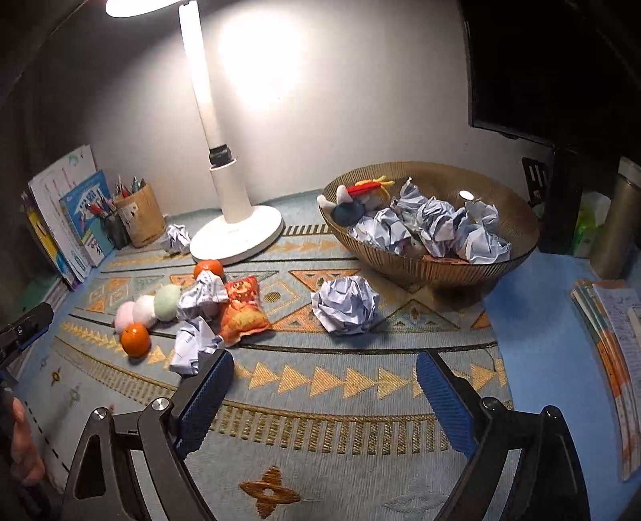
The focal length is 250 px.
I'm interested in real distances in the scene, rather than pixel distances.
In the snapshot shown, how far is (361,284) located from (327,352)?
65mm

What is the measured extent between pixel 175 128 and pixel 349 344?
1.598 feet

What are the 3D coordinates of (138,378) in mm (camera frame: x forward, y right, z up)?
(201, -205, -104)

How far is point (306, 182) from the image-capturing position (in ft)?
1.336

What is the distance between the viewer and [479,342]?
0.190m

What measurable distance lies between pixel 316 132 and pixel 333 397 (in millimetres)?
373

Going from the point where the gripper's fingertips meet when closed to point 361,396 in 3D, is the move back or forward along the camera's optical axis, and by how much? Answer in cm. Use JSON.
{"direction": "forward", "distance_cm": 4.7}

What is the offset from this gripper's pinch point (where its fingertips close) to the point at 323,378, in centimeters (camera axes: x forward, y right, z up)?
(6.2, -0.1, -4.0)

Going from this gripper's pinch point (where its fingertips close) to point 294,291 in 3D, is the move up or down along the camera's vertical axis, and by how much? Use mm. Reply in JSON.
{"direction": "up", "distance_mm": 28}

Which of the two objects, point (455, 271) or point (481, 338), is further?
point (481, 338)

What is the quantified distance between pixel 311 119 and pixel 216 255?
258 millimetres

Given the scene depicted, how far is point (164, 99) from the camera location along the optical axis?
0.298 m

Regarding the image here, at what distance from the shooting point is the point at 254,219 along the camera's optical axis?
384mm

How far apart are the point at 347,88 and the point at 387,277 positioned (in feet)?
0.958

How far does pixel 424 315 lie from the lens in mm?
224

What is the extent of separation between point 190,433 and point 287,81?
429mm

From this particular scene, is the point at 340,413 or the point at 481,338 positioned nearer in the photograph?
the point at 340,413

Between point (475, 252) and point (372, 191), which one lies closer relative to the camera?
point (475, 252)

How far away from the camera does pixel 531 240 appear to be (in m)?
0.186

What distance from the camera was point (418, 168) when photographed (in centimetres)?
35.1

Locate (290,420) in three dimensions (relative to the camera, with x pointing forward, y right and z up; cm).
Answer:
(16.7, -2.5, -10.4)

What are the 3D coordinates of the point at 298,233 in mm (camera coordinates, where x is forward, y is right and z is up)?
(362, -37, 76)

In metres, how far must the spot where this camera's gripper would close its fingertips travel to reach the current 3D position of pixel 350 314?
0.075

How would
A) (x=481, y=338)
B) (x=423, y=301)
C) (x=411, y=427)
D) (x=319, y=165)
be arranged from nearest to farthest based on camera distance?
(x=411, y=427)
(x=481, y=338)
(x=423, y=301)
(x=319, y=165)

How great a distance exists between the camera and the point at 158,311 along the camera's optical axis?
24.5 cm

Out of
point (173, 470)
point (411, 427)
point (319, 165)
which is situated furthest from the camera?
point (319, 165)

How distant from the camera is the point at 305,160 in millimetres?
380
